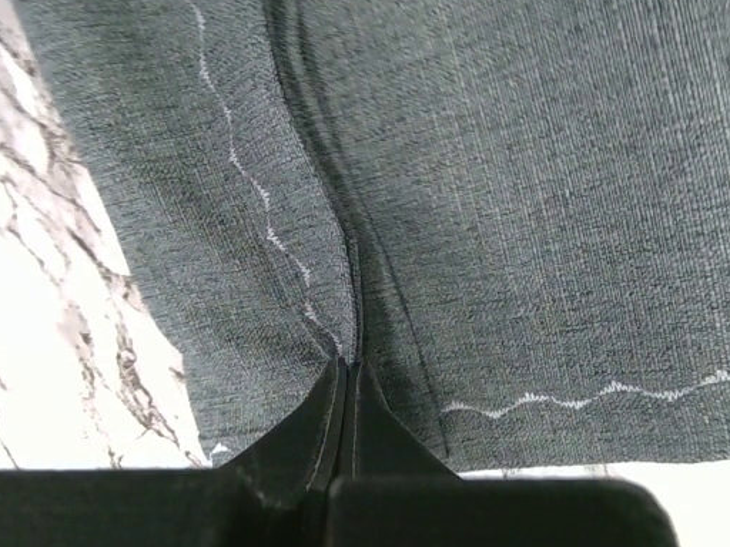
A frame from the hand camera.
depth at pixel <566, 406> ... 148 millimeters.
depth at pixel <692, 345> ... 137 millimeters.
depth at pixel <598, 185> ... 137 millimeters.
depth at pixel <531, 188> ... 141 millimeters.
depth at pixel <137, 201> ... 166 millimeters.
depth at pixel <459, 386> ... 155 millimeters.
